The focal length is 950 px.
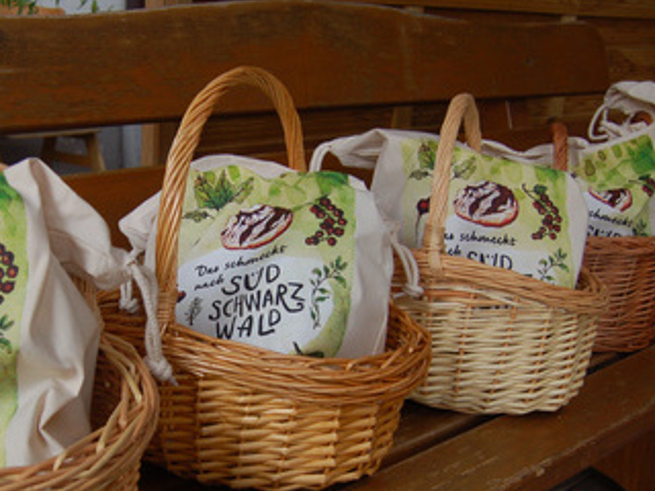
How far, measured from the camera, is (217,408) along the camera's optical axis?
104 centimetres

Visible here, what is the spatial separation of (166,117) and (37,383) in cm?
91

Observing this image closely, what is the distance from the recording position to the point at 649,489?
2342mm

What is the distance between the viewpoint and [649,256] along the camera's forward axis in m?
1.68

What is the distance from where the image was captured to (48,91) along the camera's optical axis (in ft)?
4.86

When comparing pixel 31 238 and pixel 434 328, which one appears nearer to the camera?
pixel 31 238

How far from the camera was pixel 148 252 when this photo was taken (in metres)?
1.13

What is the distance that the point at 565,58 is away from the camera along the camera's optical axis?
2755 millimetres

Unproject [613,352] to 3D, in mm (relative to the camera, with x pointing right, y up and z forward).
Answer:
(512, -196, 1776)

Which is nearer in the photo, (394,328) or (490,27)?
(394,328)

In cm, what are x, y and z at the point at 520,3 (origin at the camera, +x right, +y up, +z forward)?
(68, 86, 354)

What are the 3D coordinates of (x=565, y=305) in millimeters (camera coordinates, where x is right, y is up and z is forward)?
(317, -82, 1316)

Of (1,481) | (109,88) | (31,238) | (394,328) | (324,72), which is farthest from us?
(324,72)

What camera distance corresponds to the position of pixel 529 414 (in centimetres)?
143

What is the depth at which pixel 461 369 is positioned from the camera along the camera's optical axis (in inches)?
53.8

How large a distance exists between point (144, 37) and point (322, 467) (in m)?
0.87

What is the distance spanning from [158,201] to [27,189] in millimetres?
252

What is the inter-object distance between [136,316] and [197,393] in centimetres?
14

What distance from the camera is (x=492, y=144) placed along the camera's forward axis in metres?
1.63

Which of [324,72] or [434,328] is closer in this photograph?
[434,328]

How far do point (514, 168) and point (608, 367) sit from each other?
46cm

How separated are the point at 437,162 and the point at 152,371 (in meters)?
0.53

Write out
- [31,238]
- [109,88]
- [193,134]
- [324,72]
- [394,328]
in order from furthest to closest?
[324,72], [109,88], [394,328], [193,134], [31,238]
